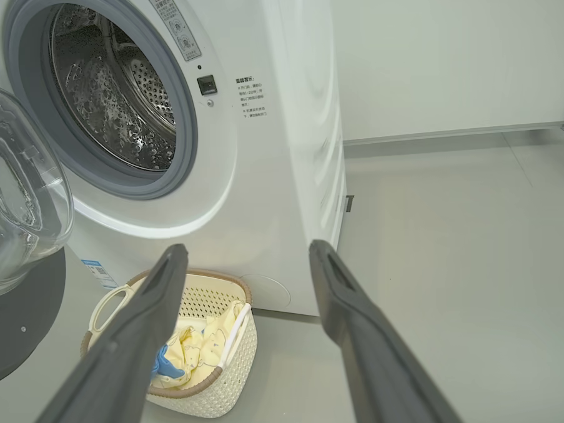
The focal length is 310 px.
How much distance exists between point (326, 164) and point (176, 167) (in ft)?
0.92

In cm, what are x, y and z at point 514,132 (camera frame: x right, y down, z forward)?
(71.0, -24.4, 102.0)

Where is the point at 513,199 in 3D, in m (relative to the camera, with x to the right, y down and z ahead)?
(0.551, -0.029, 0.797)

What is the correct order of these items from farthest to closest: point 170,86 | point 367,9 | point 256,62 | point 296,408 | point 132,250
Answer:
point 367,9 → point 132,250 → point 296,408 → point 170,86 → point 256,62

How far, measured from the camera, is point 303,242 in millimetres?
480

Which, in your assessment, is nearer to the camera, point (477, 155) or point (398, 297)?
point (398, 297)

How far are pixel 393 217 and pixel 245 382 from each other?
0.53 meters

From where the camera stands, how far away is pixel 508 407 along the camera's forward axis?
0.46 m

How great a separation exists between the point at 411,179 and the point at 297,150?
639mm

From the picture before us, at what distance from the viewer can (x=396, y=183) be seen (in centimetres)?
94.1

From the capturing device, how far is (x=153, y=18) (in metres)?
0.34

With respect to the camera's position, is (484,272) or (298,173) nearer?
(298,173)

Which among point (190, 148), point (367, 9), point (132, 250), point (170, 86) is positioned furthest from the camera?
point (367, 9)

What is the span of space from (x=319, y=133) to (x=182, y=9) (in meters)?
0.28

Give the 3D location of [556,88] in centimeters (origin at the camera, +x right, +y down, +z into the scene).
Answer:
(70.7, -31.8, 85.5)

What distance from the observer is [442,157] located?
39.52 inches

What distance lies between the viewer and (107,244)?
0.64m

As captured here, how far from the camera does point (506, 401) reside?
0.47 meters

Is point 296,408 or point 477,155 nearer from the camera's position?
point 296,408

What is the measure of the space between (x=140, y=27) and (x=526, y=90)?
96.9 centimetres

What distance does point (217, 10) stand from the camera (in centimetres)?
30.7

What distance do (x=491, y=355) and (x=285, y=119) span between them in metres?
0.49

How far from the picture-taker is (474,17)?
790mm
